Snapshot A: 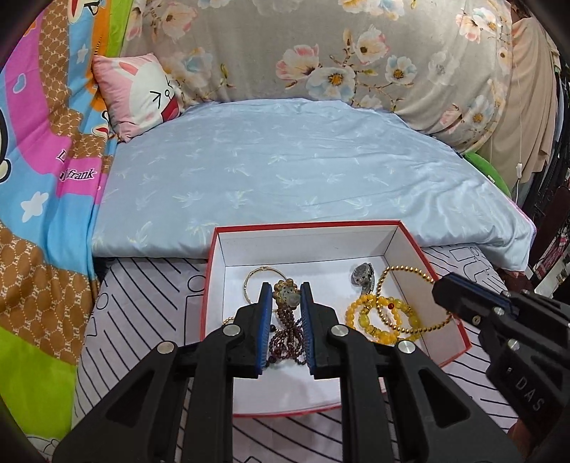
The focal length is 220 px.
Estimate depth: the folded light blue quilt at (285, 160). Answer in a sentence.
That's 430 mm.
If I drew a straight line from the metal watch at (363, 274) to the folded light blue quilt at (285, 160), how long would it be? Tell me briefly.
Straight line: 282 mm.
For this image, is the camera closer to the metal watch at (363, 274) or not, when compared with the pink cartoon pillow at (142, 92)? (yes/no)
yes
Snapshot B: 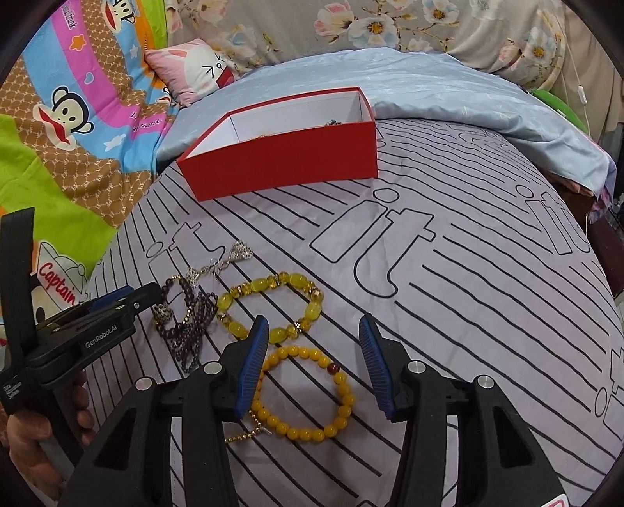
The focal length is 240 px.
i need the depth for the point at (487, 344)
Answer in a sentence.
It's roughly 122 mm from the lens.
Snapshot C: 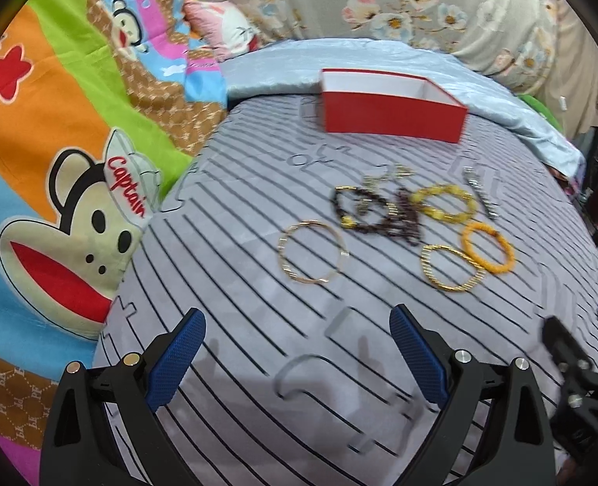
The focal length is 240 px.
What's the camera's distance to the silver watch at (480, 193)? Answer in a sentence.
The camera is 231 mm from the silver watch at (480, 193).
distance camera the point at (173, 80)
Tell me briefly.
Estimated at 365 mm.
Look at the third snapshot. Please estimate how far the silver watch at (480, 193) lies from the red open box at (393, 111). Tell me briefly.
~164 mm
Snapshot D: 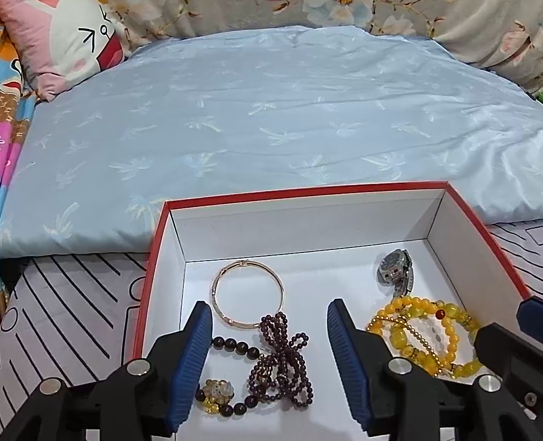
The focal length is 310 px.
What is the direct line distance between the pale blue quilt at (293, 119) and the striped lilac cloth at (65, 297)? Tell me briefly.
approx 327 mm
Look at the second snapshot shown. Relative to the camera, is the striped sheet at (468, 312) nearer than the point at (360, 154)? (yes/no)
yes
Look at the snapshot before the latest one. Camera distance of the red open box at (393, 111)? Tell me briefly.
Roughly 283 mm.
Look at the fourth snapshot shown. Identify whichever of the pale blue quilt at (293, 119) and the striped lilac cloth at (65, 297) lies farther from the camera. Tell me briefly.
The pale blue quilt, by depth.
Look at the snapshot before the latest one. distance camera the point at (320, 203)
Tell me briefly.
About 232 mm from the camera.
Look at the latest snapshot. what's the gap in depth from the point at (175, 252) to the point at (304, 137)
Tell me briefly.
Roughly 119 mm farther from the camera.
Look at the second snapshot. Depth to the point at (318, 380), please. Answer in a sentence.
It's roughly 137 mm from the lens.
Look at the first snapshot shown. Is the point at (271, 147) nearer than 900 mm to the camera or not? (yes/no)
yes
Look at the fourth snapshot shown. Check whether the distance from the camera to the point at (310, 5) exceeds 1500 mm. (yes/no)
no
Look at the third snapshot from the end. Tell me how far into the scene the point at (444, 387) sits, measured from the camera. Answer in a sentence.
It's about 64 mm away.
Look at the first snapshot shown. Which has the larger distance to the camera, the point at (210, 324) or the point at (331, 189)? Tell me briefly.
The point at (331, 189), by depth.
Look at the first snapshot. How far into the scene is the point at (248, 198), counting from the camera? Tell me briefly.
Maybe 320 mm.
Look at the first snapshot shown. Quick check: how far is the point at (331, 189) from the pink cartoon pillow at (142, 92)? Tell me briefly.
Approximately 694 mm.
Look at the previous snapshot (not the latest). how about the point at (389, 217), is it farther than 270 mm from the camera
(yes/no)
no
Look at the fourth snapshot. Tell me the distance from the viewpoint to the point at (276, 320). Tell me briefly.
About 201 mm.
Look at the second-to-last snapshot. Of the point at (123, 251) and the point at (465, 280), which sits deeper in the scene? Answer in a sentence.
The farther one is the point at (123, 251).
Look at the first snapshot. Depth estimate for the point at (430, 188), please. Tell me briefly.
Around 407 mm.
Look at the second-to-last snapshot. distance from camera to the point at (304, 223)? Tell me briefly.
Roughly 218 mm from the viewpoint.
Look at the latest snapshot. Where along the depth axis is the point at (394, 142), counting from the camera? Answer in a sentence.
That's 343 mm.
